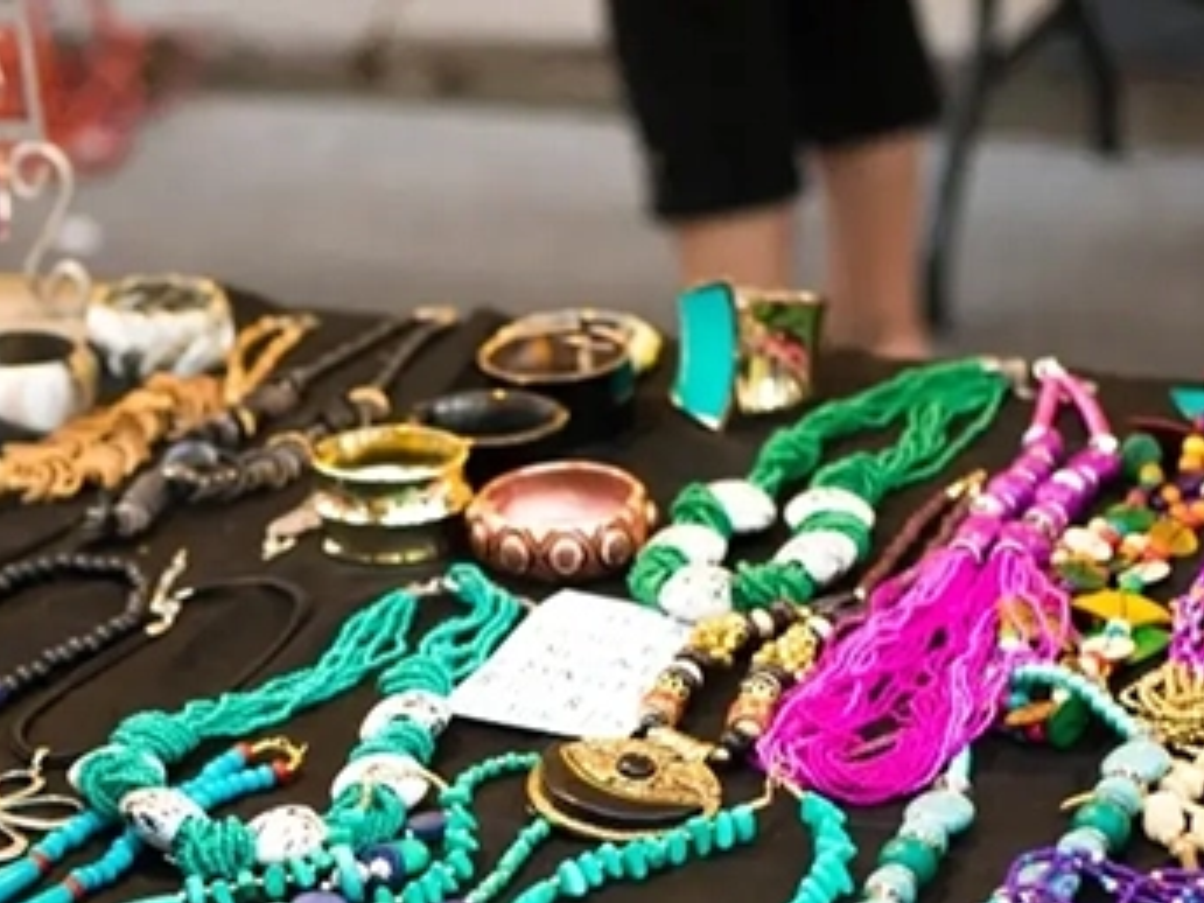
**Question:** How far away does the pink beaded necklace near column 950, row 624 sit from the point where this was shot? Roughly is fine.
**Answer:** 1.6 meters

